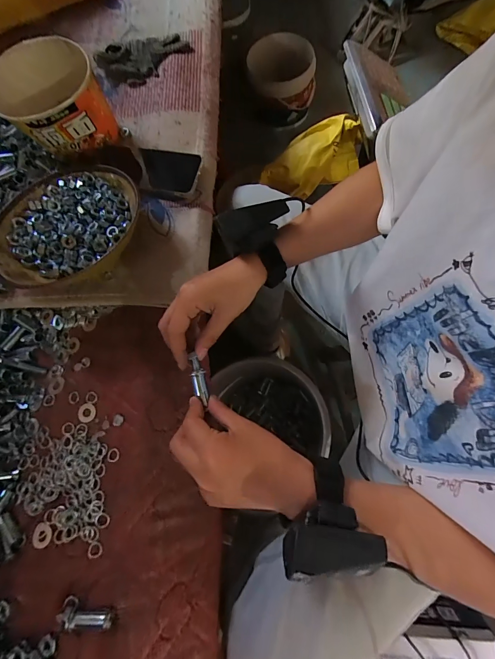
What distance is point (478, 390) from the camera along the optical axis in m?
0.241

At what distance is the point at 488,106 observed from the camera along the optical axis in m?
0.166

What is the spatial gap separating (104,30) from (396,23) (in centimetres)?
91.2

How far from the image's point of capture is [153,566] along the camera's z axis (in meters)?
0.380

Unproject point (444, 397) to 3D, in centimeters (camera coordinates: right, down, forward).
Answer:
(16.7, 5.3, 27.8)

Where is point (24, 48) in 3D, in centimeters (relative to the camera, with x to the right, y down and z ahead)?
(-30.6, -39.3, 42.7)

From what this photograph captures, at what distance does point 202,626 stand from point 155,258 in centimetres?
40.5

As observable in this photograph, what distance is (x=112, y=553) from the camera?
1.249 feet

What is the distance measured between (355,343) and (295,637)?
30.3 cm

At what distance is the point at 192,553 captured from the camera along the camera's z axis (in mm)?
397

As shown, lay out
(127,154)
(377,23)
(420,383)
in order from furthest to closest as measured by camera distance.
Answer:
(377,23), (127,154), (420,383)

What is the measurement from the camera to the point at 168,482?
1.313 ft

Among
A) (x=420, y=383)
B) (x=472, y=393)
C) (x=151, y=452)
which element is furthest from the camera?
(x=151, y=452)

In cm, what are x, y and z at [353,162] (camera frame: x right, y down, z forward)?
(25.1, -40.2, 72.1)

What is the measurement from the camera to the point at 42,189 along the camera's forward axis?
446 mm

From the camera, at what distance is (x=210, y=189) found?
483 millimetres

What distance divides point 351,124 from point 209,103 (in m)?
0.312

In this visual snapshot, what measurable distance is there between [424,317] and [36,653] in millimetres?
485

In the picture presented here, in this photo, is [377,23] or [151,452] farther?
[377,23]

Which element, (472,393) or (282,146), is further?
(282,146)

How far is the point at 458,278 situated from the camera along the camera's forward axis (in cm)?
22.6

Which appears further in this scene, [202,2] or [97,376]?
[202,2]

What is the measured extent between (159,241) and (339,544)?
1.257 feet
